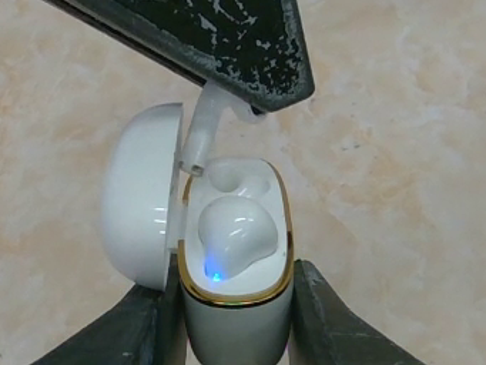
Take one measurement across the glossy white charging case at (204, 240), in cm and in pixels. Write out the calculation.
Real size: about 3.5 cm
Opposite edges: (152, 287), (278, 175)
Size in the image = sqrt((278 - 152)^2 + (287 - 175)^2) = 169 px
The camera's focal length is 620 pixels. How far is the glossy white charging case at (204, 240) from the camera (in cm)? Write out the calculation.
Depth = focal length * real size / size in the image = 620 * 3.5 / 169 = 12.8 cm
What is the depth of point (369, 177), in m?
0.363
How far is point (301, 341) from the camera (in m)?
0.105
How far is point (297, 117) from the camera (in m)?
0.410
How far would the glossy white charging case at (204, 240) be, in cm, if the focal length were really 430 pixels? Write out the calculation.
Depth = focal length * real size / size in the image = 430 * 3.5 / 169 = 8.9 cm
